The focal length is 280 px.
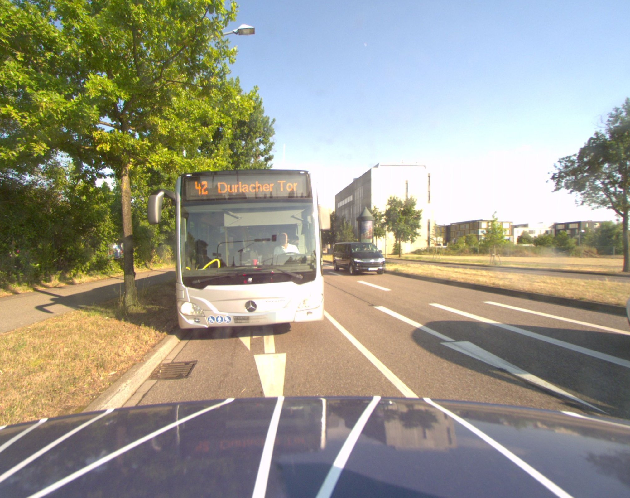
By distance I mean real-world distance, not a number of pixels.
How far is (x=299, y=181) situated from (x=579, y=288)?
1118cm

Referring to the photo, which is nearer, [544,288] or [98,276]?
[544,288]

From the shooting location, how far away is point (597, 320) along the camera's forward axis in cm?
681

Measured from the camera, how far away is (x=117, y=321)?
543 centimetres

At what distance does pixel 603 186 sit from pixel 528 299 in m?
18.9

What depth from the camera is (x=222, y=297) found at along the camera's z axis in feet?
14.1

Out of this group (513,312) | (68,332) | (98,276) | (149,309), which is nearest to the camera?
(68,332)

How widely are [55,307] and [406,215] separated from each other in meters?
48.9

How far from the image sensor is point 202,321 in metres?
4.29

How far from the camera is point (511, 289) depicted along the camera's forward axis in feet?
33.4

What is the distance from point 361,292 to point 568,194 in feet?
68.4

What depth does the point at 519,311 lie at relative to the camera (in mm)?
7611

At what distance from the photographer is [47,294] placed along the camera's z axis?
840cm

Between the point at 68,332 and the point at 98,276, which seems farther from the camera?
the point at 98,276

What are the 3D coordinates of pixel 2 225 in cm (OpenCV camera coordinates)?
(-1164, -90, 922)

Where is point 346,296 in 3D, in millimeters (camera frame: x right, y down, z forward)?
(995, 1626, 9824)

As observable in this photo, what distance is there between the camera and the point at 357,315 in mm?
7238

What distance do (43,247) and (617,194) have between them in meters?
33.8

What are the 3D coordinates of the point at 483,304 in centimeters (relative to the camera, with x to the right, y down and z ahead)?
(465, 157, 862)

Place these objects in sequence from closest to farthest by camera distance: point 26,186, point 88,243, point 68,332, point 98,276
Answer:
point 68,332
point 26,186
point 88,243
point 98,276

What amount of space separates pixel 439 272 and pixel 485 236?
58.7 feet

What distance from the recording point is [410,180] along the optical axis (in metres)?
81.7

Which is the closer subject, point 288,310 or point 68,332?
point 288,310
